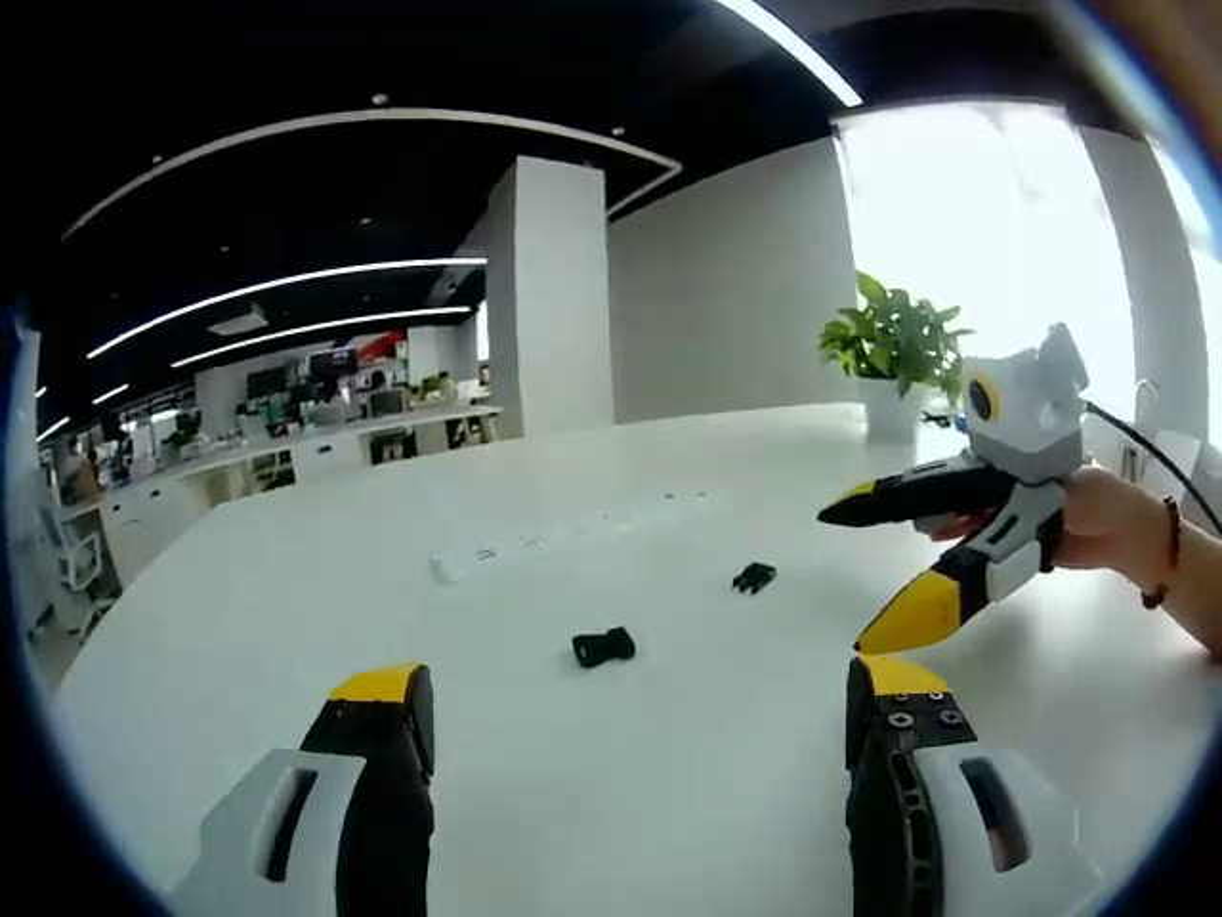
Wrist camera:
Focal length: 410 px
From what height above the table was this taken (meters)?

0.137 m.

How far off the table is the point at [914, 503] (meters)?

0.054 m.

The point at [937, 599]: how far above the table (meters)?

0.049 m.

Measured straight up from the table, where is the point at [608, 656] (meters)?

0.000 m.

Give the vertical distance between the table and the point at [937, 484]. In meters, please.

0.070 m.

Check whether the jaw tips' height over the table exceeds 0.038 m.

Yes.

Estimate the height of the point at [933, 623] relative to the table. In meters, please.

0.038 m.

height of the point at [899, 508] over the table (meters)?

0.049 m.

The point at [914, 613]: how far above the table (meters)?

0.043 m.

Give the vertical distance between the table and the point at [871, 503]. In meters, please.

0.049 m.

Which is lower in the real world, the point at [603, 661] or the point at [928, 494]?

The point at [603, 661].

